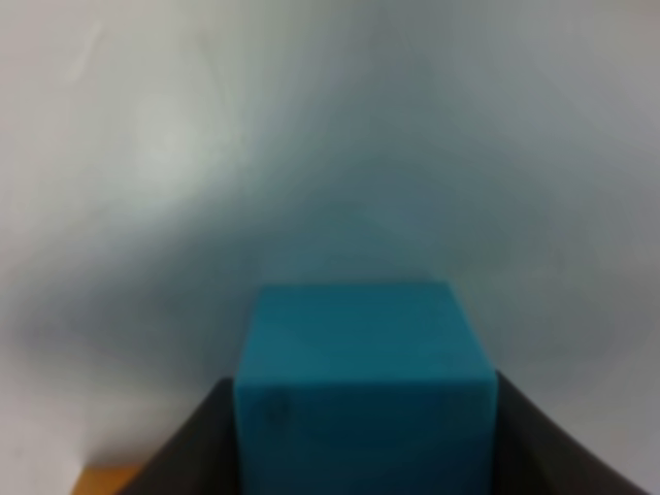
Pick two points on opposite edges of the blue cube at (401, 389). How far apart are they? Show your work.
Actual size ≈ 4.4 cm
Edge pixels: (235, 389), (496, 389)
Size in the image = 496 - 235 = 261 px
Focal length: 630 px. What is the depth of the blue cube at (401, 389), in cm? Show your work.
Distance = focal length × actual size / size in the image = 630 × 4.4 / 261 = 10.6 cm
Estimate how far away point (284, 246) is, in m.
0.132
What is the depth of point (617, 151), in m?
0.125
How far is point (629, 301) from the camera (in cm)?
13.4
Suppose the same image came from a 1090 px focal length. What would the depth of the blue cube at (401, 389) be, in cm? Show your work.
Distance = focal length × actual size / size in the image = 1090 × 4.4 / 261 = 18.4 cm
